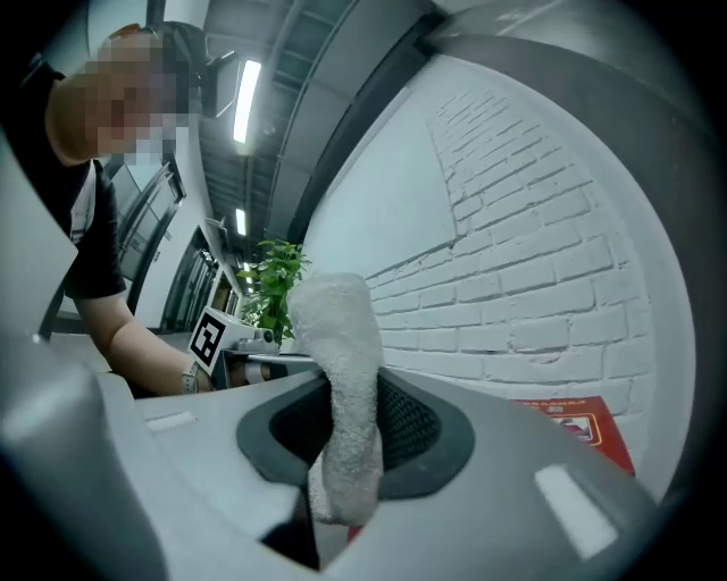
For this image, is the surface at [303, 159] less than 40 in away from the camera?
Nope.
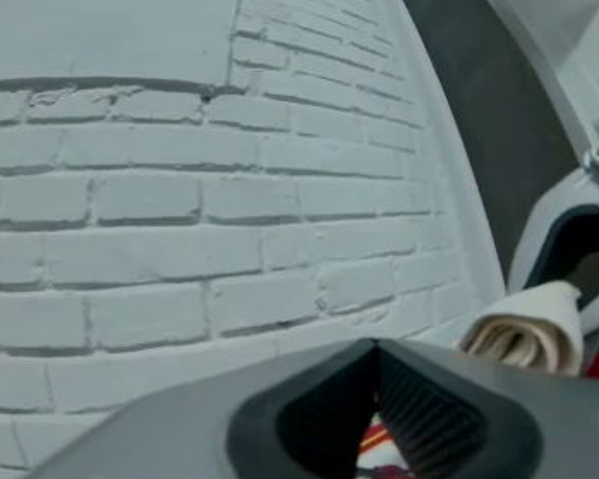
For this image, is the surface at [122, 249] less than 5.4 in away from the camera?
Nope.
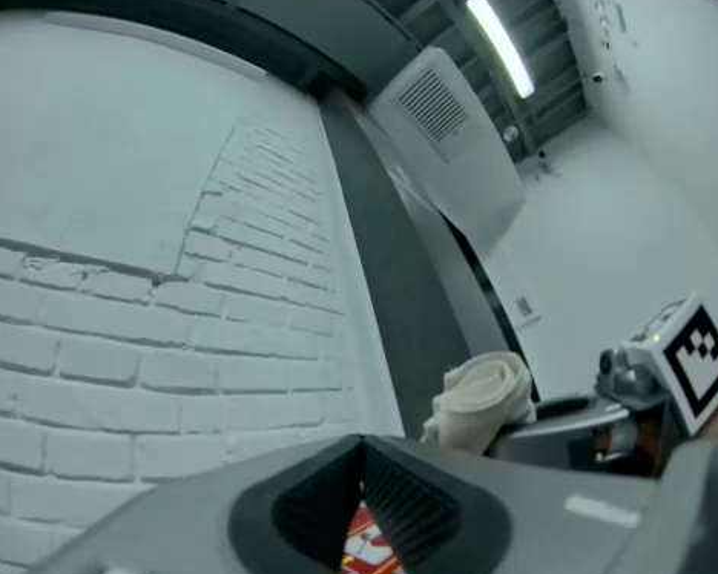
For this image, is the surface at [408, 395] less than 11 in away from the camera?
Nope.
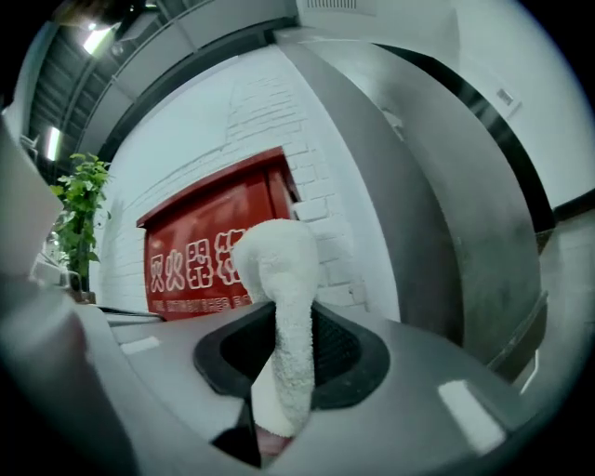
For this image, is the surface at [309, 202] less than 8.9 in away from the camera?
Nope.
